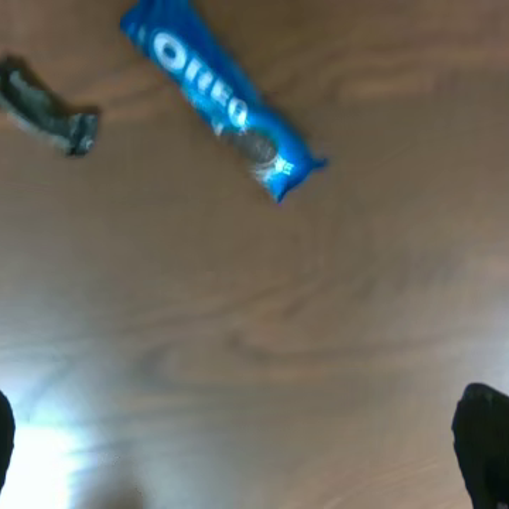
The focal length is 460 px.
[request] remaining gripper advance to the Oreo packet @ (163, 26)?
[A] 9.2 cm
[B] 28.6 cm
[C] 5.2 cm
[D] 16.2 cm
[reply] [B]
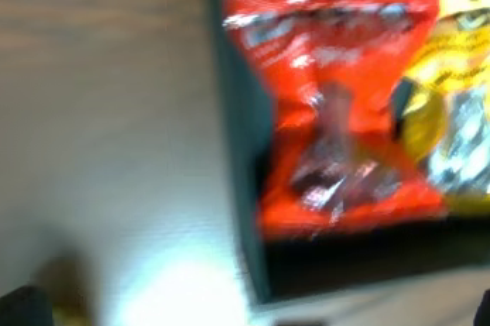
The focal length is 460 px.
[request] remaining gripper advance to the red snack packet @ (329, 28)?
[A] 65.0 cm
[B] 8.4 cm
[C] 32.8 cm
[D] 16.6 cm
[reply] [D]
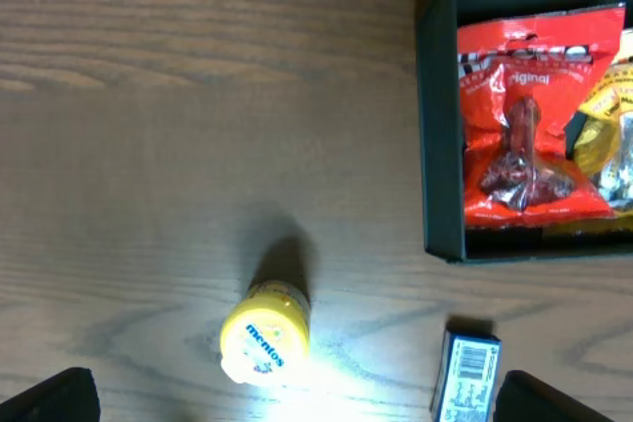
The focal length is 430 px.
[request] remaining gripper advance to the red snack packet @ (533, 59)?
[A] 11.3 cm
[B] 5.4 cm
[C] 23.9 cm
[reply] [C]
